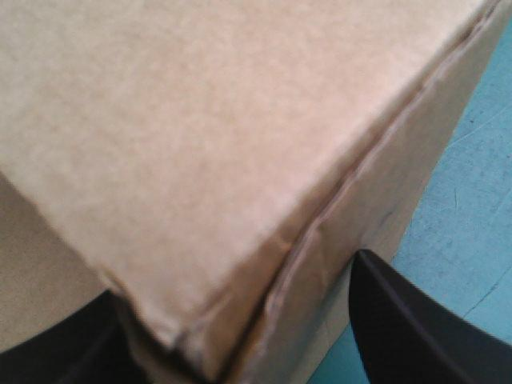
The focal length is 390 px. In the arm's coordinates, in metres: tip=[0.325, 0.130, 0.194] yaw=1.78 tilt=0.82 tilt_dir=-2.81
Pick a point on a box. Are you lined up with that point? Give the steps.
Box: pixel (225, 160)
Going straight down, the gripper lands at: (259, 277)
Offset right in the image ~ -0.001 m
Offset up in the image ~ 0.013 m
Image right, in the arm's axes = (cos(yaw), sin(yaw)) = (cos(1.78), sin(1.78)) = (-0.208, 0.978)
Image up, in the arm's axes = (-sin(yaw), cos(yaw)) = (-0.978, -0.208)
Move = offset right * image right + offset up * image up = -0.001 * (-0.208, 0.978) + 0.013 * (-0.978, -0.208) = (-0.013, -0.004) m
Target = tip + move = (0.325, 0.130) + (-0.013, -0.004) = (0.312, 0.126) m
Distance to move = sqrt((-0.013)**2 + (-0.004)**2) = 0.014 m
Lined up (within 0.02 m)? 0.014 < 0.02, so yes
